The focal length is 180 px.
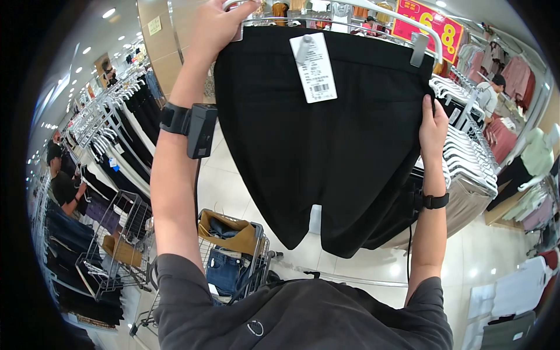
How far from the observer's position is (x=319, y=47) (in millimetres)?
194

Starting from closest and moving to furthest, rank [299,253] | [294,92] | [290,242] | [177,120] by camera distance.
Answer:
[177,120]
[294,92]
[290,242]
[299,253]

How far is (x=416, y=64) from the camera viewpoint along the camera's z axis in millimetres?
194

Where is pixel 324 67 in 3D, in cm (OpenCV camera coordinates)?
(3.4, -16.1, 21.5)

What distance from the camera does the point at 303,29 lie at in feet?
0.578

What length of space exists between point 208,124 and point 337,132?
0.207m

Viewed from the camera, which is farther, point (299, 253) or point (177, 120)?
point (299, 253)

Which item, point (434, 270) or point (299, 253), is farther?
point (299, 253)

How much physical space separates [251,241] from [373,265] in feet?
4.154

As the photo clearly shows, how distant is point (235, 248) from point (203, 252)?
39.0 cm

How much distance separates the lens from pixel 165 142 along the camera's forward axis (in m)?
0.182

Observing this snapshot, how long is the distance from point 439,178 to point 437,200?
1.72 inches

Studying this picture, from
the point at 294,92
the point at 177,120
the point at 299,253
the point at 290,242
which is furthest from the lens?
the point at 299,253

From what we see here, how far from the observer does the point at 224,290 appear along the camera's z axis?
763 mm

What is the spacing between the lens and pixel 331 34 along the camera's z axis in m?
0.181

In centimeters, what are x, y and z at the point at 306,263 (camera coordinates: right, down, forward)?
(5.6, 72.5, 146.2)

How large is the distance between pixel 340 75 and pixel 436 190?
26.5 cm

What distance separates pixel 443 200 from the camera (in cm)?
26.8

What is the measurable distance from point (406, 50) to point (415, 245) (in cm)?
37.7

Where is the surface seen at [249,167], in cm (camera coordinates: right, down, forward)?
(-10.8, -3.1, 37.5)

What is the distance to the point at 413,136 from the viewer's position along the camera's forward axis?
0.948 ft

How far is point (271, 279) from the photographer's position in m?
1.285

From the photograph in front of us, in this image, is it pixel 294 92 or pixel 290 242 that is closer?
pixel 294 92
